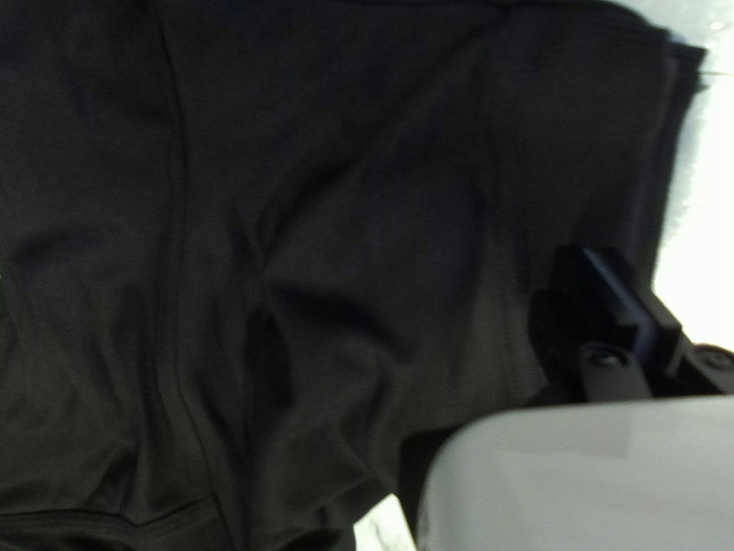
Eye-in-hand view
(1) Depth estimate for the surface at (418, 258), please.
Solution: 0.174 meters
(2) What distance separates the surface at (543, 34) from the camera?
Solution: 0.146 meters
(3) How far does the camera sit from the surface at (361, 340)?
Solution: 0.184 meters
(4) Please compute the straight-line distance between the surface at (543, 34) and the surface at (403, 53).
Solution: 0.037 meters
(5) For the log: distance between the surface at (732, 427) and the surface at (418, 258)?
Solution: 0.108 meters
(6) Ranking the surface at (536, 384) and the surface at (403, 53) by distance from the camera, which comes out farther?
Solution: the surface at (536, 384)
(7) Compare the depth of the surface at (137, 166) and the surface at (732, 427); which is closer to the camera?
Solution: the surface at (732, 427)
(8) how far apart the surface at (137, 166) and the surface at (361, 340)
Solution: 0.097 meters
